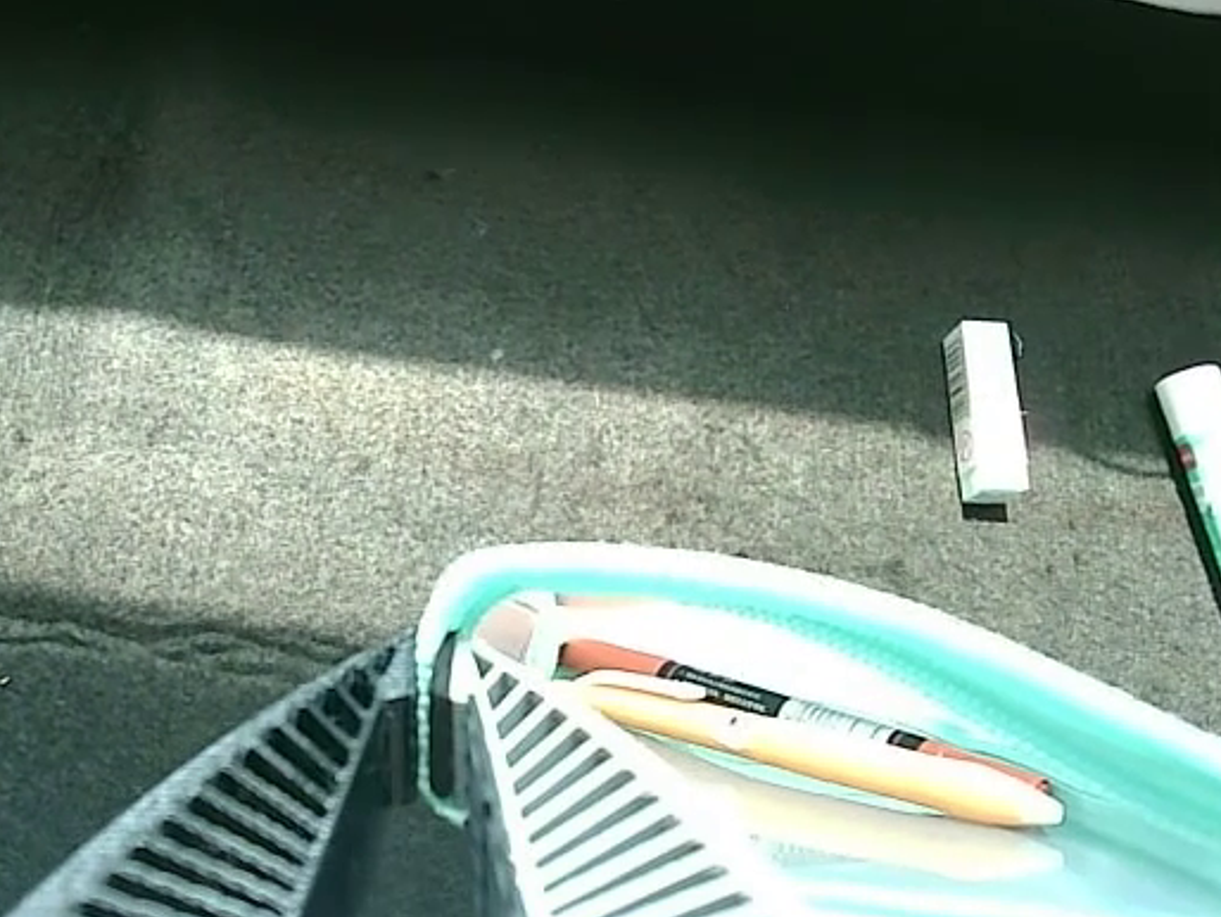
What's the white eraser seen at (984, 412)'s width?
Answer:
About 0.022 metres.
Can u tell how long the white eraser seen at (984, 412) is
Answer:
About 0.062 metres.
In this picture, how far from the camera is the white glue stick seen at (1219, 481)?
Answer:
About 0.336 metres.
